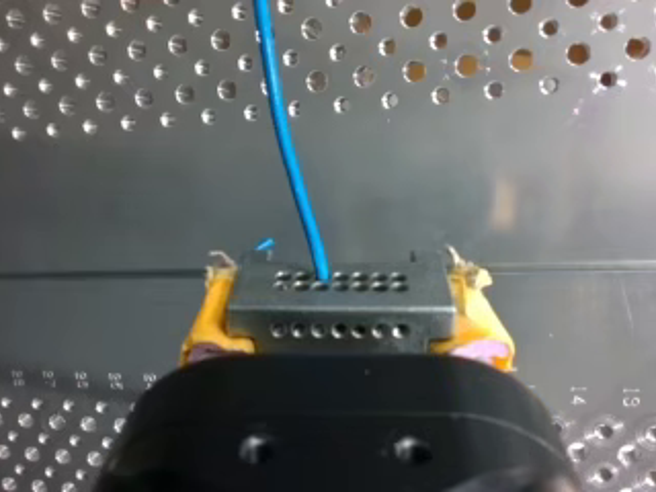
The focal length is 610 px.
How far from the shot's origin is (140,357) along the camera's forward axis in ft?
1.008

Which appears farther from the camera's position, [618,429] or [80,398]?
[80,398]

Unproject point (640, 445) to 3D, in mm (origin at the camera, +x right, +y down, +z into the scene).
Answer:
(128, 82, 250)

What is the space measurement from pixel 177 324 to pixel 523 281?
0.162 metres

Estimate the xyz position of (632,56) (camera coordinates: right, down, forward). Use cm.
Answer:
(11.0, -6.8, 22.1)

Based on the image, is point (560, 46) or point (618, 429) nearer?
point (560, 46)

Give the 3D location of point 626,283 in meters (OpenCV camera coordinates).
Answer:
(0.116, 0.015, 0.238)

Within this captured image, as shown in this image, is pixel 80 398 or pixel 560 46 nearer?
pixel 560 46

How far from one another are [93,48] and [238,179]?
0.087m

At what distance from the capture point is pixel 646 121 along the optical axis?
0.224 meters

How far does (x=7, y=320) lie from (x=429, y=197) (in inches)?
9.03

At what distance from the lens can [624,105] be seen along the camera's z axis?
0.737ft

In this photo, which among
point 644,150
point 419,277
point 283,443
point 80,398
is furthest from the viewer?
point 80,398

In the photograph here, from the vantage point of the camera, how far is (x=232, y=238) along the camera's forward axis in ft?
0.916

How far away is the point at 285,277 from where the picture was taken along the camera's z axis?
0.123m

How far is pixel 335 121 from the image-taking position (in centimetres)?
25.5

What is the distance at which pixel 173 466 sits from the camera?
2.81 inches

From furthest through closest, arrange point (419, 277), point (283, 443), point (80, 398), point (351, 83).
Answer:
1. point (80, 398)
2. point (351, 83)
3. point (419, 277)
4. point (283, 443)

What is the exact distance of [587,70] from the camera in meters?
0.225

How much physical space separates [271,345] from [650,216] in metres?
0.176

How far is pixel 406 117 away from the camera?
0.247m

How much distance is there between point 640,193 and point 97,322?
253mm

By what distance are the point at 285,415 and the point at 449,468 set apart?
0.070 feet
